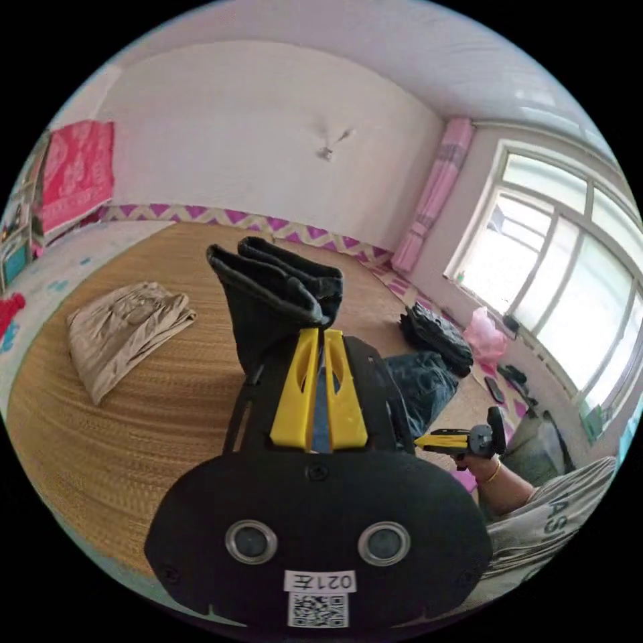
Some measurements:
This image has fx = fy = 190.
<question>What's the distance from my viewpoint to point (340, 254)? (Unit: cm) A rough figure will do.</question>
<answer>226</answer>
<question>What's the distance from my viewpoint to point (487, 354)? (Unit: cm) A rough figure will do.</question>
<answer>114</answer>
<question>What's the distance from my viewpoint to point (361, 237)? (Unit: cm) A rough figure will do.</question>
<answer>231</answer>
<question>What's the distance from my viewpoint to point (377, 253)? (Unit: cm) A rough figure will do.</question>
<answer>252</answer>
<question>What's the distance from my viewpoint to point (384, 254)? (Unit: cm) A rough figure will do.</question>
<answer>255</answer>
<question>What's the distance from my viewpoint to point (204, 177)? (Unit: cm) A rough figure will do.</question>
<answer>137</answer>
